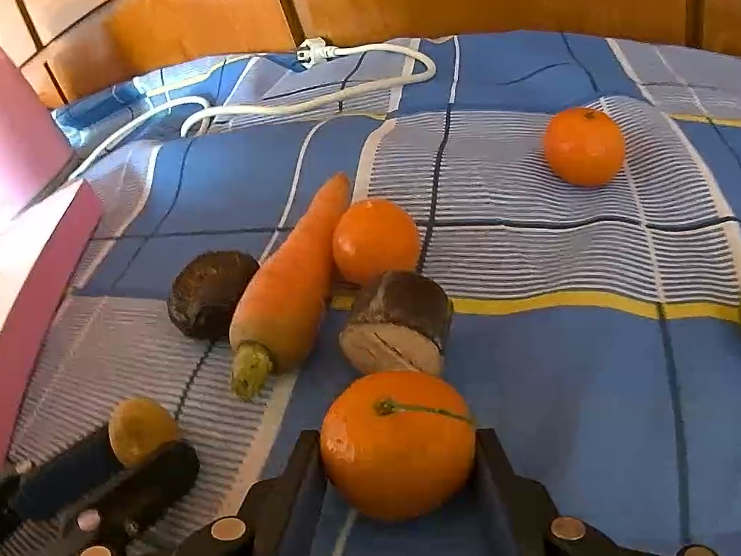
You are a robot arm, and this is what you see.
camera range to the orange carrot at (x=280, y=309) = 14.9 cm
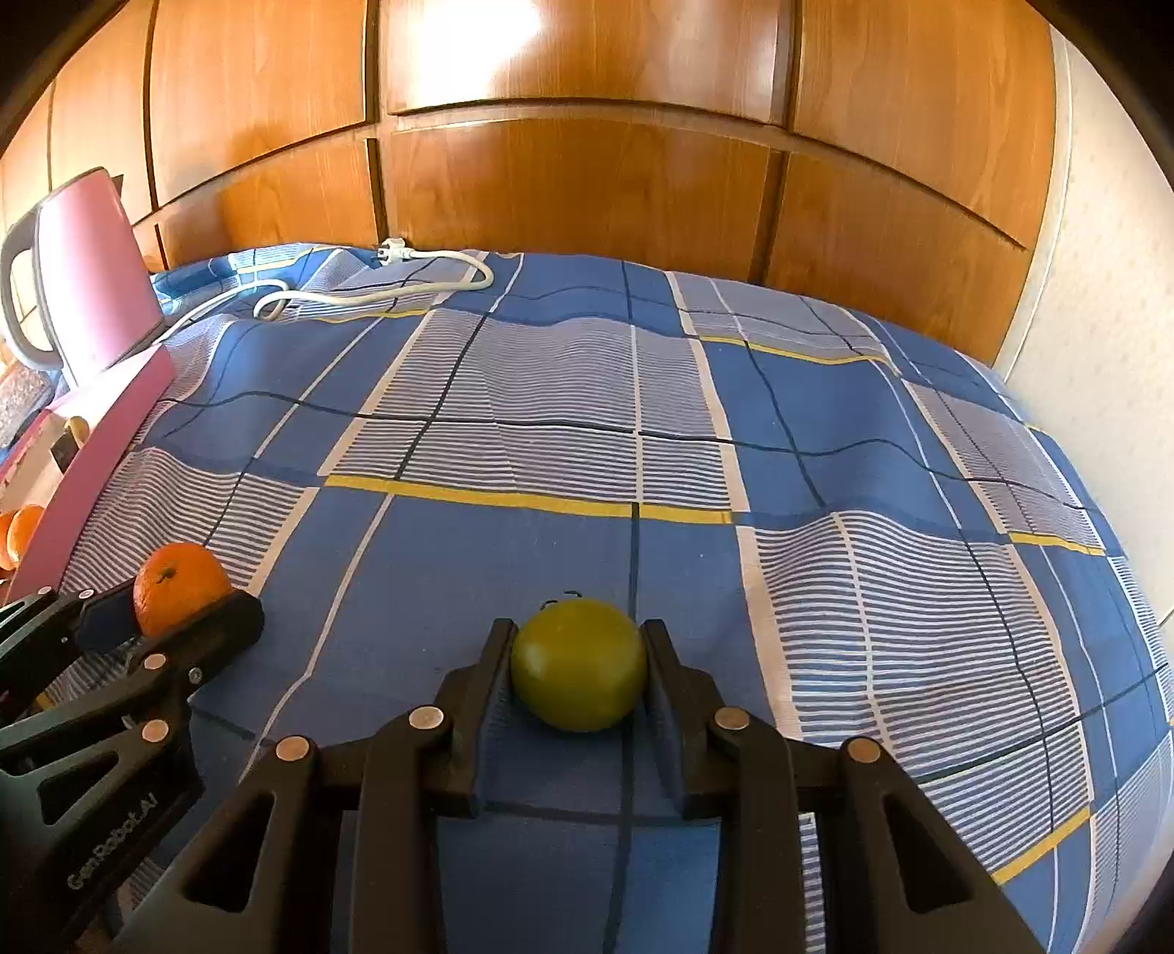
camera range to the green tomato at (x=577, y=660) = 9.7 cm
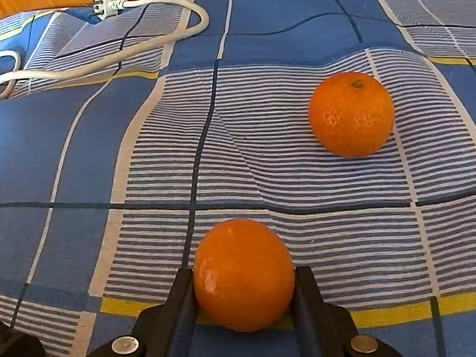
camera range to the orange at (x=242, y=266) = 10.3 cm
